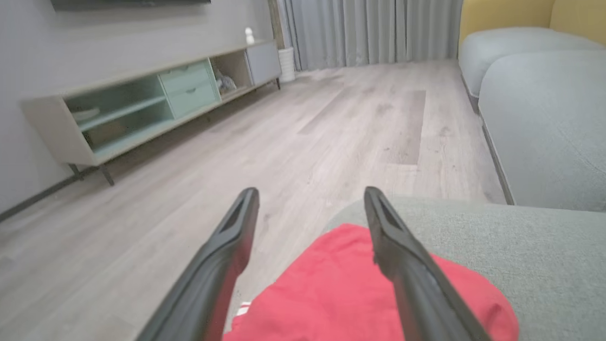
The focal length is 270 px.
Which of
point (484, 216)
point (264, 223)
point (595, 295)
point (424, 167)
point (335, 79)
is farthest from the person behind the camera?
point (335, 79)

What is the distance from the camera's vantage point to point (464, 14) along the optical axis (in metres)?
2.213

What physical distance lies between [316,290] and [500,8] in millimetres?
2775

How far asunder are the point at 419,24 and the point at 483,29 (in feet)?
3.442

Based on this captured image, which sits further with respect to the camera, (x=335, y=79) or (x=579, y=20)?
(x=335, y=79)

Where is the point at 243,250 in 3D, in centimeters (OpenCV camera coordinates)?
(-1.9, 2.5, 8.2)

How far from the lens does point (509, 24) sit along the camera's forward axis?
2.041 m

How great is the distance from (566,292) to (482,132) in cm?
133.2

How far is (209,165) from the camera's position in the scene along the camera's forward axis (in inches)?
58.45

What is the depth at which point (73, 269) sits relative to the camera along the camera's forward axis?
35.70 inches

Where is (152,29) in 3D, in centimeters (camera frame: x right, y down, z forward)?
(-110.4, -103.3, 194.0)

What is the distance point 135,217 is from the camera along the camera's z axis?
114.6 centimetres

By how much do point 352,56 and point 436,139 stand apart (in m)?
2.588

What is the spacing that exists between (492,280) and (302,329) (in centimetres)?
18.0

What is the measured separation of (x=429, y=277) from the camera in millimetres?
67

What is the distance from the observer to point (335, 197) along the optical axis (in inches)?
40.44

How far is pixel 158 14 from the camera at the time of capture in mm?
1969

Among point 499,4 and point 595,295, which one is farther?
point 499,4

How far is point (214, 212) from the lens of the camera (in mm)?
1070

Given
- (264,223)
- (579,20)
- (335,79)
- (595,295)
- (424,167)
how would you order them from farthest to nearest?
(335,79) > (579,20) > (424,167) > (264,223) > (595,295)

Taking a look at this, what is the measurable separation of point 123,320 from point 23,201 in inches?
49.06

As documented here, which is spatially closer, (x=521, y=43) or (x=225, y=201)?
(x=225, y=201)

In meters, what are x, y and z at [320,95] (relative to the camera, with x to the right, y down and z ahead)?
(0.165, -0.702, 2.469)
